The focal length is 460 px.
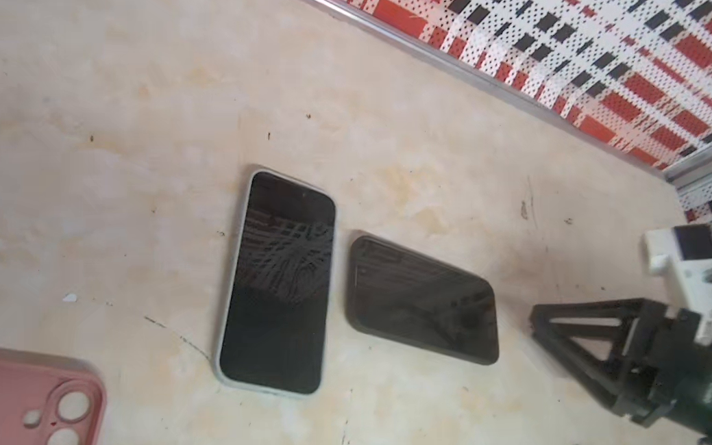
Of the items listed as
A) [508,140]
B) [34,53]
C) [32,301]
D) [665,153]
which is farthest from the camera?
[665,153]

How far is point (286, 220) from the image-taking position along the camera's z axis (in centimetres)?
33.7

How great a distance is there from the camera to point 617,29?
1.949 ft

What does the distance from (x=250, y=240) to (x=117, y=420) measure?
0.13 metres

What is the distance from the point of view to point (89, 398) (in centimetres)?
23.7

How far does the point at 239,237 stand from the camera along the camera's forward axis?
0.31m

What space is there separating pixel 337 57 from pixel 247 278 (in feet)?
0.82

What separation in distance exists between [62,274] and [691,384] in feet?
1.32

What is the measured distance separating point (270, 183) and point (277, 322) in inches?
3.90

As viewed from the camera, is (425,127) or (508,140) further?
(508,140)

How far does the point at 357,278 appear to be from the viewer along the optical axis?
349 millimetres

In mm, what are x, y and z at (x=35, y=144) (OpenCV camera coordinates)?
(-198, -44, 278)

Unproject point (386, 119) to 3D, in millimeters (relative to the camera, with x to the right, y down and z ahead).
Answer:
(29, -93, 460)

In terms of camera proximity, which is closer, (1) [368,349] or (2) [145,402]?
(2) [145,402]

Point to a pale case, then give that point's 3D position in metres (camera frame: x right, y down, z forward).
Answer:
[279, 280], at (-0.052, 0.038, 0.314)

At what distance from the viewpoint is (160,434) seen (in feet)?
0.81

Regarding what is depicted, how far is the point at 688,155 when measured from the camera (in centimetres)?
77.1

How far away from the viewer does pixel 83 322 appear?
25.1 cm
